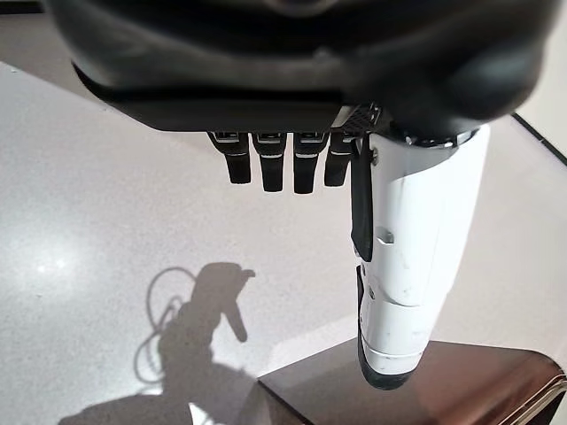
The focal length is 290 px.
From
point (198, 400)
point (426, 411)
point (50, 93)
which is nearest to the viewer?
point (426, 411)

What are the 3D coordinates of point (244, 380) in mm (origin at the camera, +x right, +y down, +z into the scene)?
(-82, 312, 520)

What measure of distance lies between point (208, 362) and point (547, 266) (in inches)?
41.77

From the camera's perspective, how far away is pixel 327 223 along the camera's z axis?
738 mm

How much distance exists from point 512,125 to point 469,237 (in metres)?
0.800

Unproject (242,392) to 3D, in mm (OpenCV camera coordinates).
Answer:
(-85, 328, 509)

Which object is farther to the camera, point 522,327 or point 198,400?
point 522,327

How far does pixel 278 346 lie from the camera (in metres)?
0.564

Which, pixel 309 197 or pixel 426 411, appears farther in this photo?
pixel 309 197

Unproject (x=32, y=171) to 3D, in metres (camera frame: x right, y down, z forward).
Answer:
(-0.543, -0.079, 0.600)

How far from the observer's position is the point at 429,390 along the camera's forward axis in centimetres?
31.1

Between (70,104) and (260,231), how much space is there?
570mm

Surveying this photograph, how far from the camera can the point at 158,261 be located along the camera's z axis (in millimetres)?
578

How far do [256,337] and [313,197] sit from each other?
371 millimetres

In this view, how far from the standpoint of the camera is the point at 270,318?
58.6cm

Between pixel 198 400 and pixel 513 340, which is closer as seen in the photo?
pixel 198 400

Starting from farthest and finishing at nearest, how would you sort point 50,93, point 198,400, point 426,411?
point 50,93 > point 198,400 > point 426,411

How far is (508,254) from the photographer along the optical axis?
0.889 metres

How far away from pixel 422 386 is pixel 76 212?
26.28 inches

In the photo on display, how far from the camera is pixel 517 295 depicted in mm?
818

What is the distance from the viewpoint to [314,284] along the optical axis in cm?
64.8

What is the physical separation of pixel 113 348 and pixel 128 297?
0.279 feet

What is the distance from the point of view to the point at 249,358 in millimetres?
540
